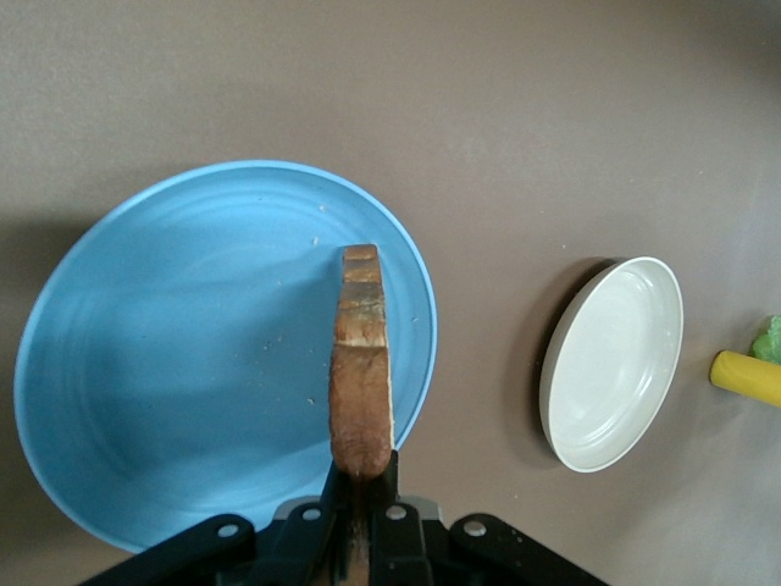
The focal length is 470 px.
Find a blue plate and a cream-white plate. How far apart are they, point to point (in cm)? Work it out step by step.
Blue plate: pixel (172, 381), depth ≈ 22.7 cm
Cream-white plate: pixel (614, 348), depth ≈ 44.3 cm
Gap across the image ≈ 31.4 cm
Depth gap = 44.3 − 22.7 = 21.6 cm
Total distance = √(gap across the image² + depth gap²) = √(31.4² + 21.6²) = 38.1 cm
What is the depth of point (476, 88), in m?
0.295
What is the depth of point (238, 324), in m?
0.240
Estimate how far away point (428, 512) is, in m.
0.127
